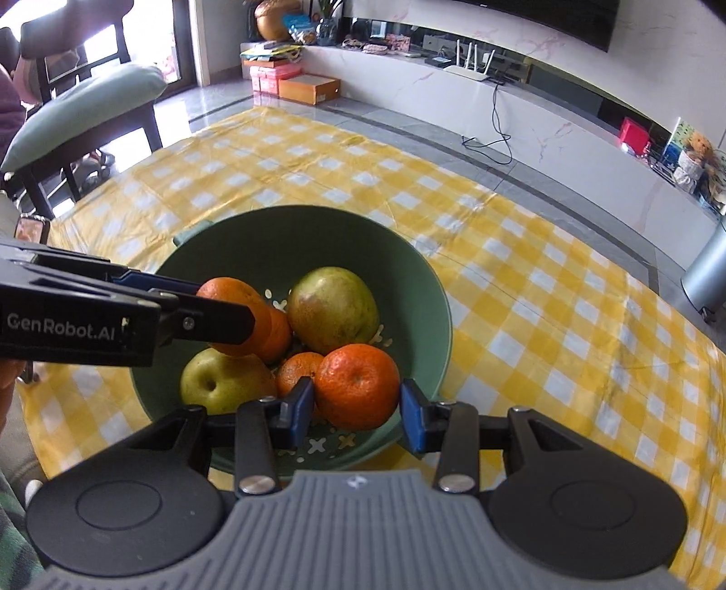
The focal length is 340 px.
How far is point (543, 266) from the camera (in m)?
0.350
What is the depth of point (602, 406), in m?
0.245
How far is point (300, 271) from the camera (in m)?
0.285
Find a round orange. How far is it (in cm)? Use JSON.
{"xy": [356, 380], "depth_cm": 14.0}
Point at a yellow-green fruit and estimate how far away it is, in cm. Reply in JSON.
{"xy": [331, 306], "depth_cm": 22.8}
